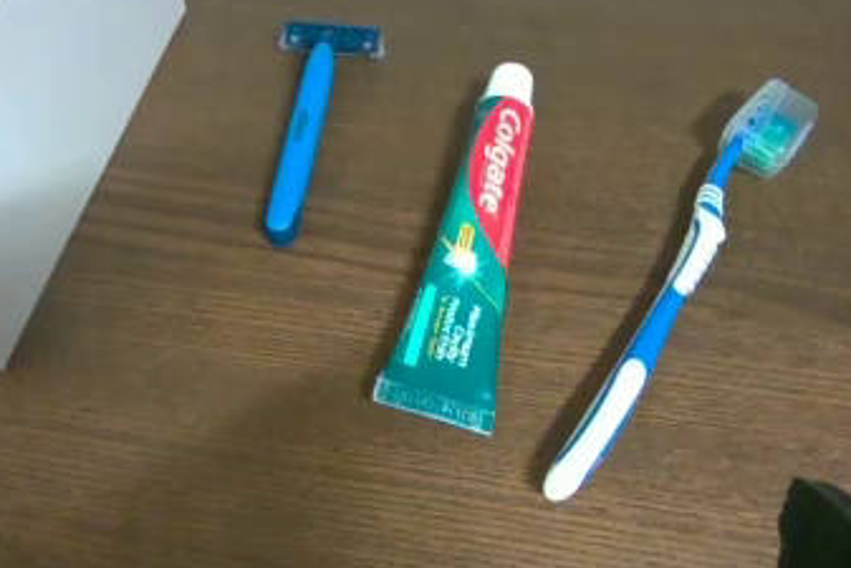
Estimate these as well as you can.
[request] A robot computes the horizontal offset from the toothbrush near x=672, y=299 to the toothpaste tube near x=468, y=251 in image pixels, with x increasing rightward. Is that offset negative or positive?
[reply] negative
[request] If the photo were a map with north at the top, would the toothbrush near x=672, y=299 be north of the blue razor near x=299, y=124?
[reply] no
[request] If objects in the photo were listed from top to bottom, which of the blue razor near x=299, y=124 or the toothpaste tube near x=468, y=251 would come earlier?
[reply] the blue razor
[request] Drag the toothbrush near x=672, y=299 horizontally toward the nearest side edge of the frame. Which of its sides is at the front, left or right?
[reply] right
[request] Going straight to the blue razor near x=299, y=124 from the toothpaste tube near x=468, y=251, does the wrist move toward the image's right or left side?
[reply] left
